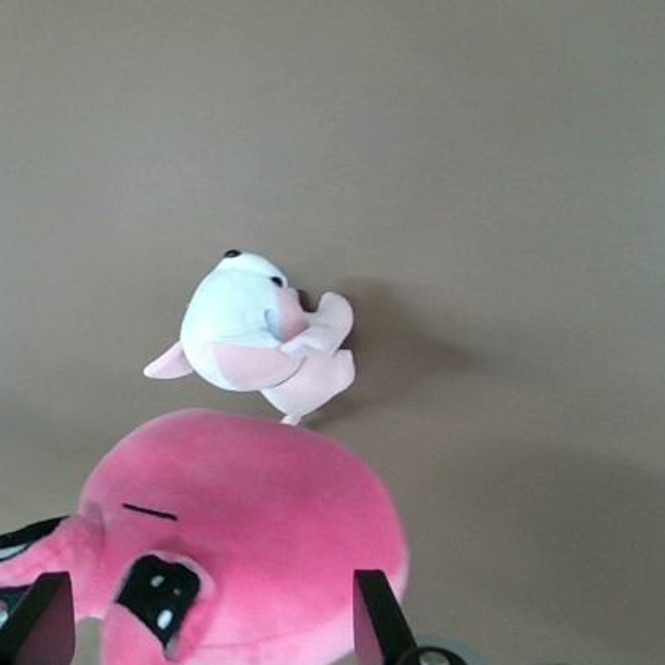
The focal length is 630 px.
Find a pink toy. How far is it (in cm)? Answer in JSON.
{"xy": [214, 541], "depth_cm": 28.7}
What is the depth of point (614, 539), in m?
0.511
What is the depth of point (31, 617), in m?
0.135
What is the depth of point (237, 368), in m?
0.493
